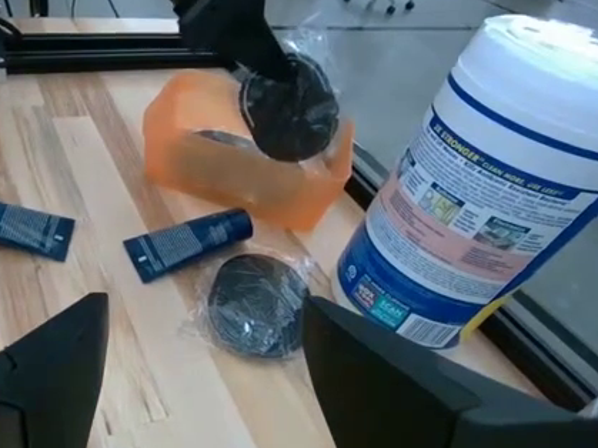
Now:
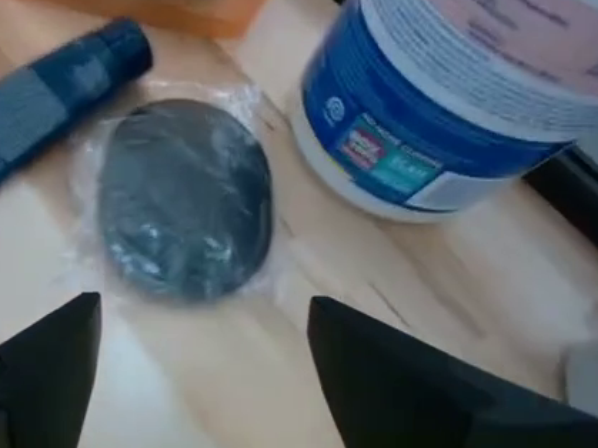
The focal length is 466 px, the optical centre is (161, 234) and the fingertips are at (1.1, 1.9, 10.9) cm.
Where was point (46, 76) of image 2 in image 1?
[193, 228]
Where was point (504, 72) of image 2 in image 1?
[424, 256]
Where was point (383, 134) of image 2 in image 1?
[375, 287]
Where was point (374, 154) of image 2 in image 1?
[371, 298]
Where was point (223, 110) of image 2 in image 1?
[289, 266]
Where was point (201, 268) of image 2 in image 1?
[261, 340]
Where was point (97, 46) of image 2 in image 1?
[223, 218]
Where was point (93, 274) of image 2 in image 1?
[199, 331]
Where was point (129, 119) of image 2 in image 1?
[233, 259]
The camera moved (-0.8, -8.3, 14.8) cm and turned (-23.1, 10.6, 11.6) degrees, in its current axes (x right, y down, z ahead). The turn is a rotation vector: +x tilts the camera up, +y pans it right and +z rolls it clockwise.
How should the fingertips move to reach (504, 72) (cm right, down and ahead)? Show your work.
Match in image 1: (424, 256)
Lens distortion: small
Corrected for the turn = (424, 256) rotated by (23.1, -10.6, -11.6) degrees = (316, 21)
Shift in x = 316 - 504 = -188 px
Pixels from centre = 316 - 161 = 155 px
Depth = (focal length * move right - pixels from centre * move ahead) / shift = (466 * (-0.8) - 155 * 14.8) / (-188) = (-372.8 - 2294) / (-188) = -2666.8 / (-188) = 14.2 cm
Right of the camera ~ 10.6 cm
Down from the camera ~ -5.0 cm
Offset = (right, down, depth) - fingertips = (10.6, -5.0, 14.2) - (1.1, 1.9, 10.9) = (9.5, -6.9, 3.3) cm
Would closing now pinch that exact spot? no
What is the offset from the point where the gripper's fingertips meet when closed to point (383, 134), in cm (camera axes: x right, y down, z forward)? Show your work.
Match in image 1: (375, 287)
Lens distortion: small
Corrected for the turn = (375, 287) rotated by (23.1, -10.6, -11.6) degrees = (273, 63)
Shift in x = 273 - 383 = -110 px
Pixels from centre = 273 - 161 = 112 px
Depth = (focal length * move right - pixels from centre * move ahead) / shift = (466 * (-0.8) - 112 * 14.8) / (-110) = (-372.8 - 1657.6) / (-110) = -2030.4 / (-110) = 18.5 cm
Right of the camera = (x - centre x) * depth / focal length = (383 - 161) * 18.5 / 466 = 8.8 cm
Down from the camera = (y - centre y) * depth / focal length = (134 - 234) * 18.5 / 466 = -4.0 cm
Offset = (right, down, depth) - fingertips = (8.8, -4.0, 18.5) - (1.1, 1.9, 10.9) = (7.7, -5.9, 7.6) cm
Would closing now pinch that exact spot? no
